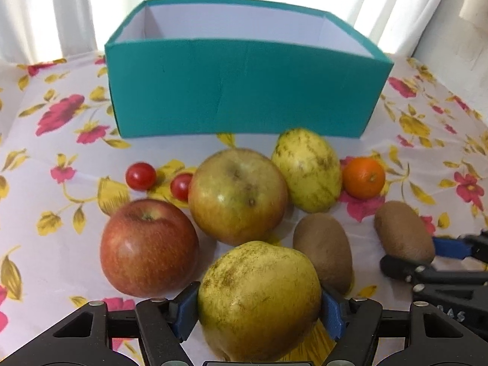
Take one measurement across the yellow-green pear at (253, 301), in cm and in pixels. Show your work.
True size ≈ 5.5 cm
Endpoints: (197, 301), (321, 301)
Size in pixels = 321 − 197 = 124 px
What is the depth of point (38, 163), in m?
0.229
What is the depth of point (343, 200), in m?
0.257
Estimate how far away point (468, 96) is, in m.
0.491
